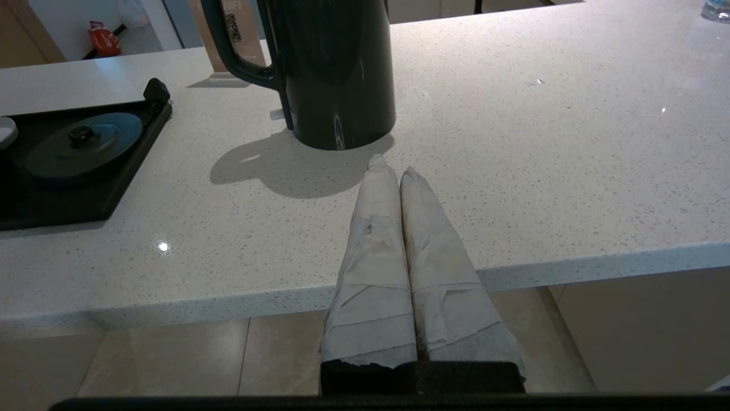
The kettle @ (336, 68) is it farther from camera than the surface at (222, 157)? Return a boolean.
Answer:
false
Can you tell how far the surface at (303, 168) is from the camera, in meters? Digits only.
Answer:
0.428
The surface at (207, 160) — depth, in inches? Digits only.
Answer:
17.9
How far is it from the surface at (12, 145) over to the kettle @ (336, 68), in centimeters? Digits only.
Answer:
49.4
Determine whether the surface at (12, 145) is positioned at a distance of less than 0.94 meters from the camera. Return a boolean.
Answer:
true
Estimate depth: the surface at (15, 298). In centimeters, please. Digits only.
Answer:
33.2
